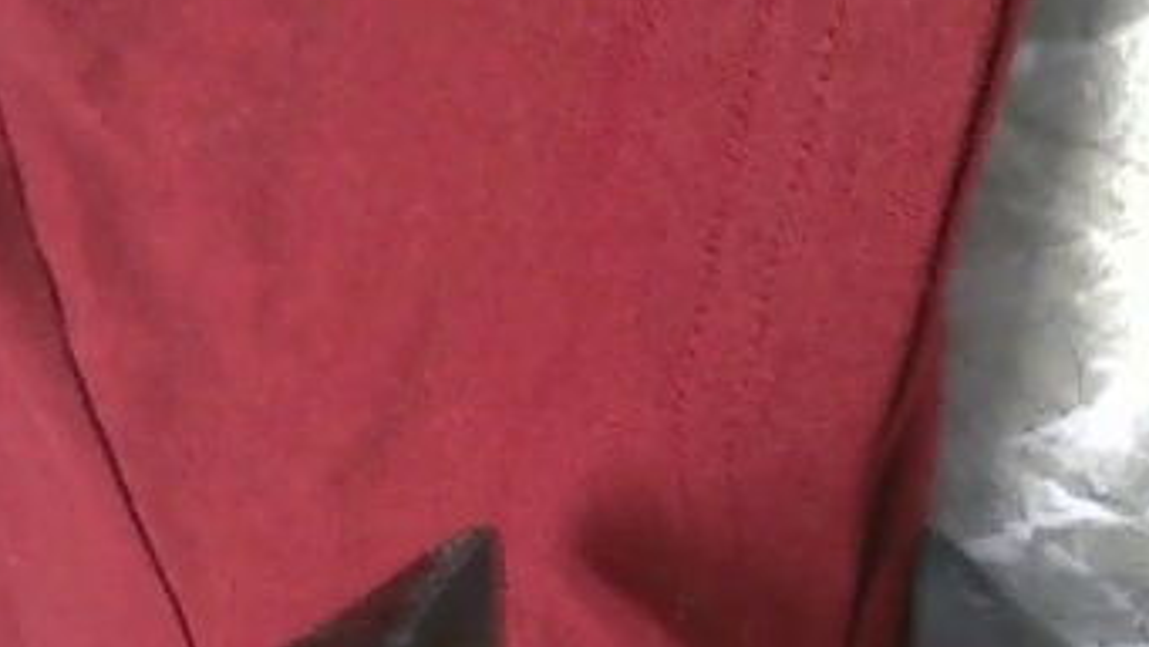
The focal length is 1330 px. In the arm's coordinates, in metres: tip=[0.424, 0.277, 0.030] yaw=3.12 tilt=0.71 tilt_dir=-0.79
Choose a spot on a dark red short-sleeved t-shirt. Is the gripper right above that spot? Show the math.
Dark red short-sleeved t-shirt: pixel (422, 38)
Spot straight below the gripper: (716, 549)
Gap right in the picture: about -0.042 m
Gap up in the picture: about 0.054 m
Picture right, in the arm's axes = (cos(yaw), sin(yaw)) = (cos(3.12), sin(3.12)) = (-1.000, 0.022)
Picture up, in the arm's axes = (-sin(yaw), cos(yaw)) = (-0.022, -1.000)
Move = gap right * picture right + gap up * picture up = -0.042 * (-1.000, 0.022) + 0.054 * (-0.022, -1.000) = (0.041, -0.055) m
New position = tip + move = (0.424, 0.277) + (0.041, -0.055) = (0.465, 0.222) m
Length of the move = sqrt(0.041^2 + (-0.055)^2) = 0.069 m
Lined up (within 0.02 m)? 0.069 >= 0.02, so no
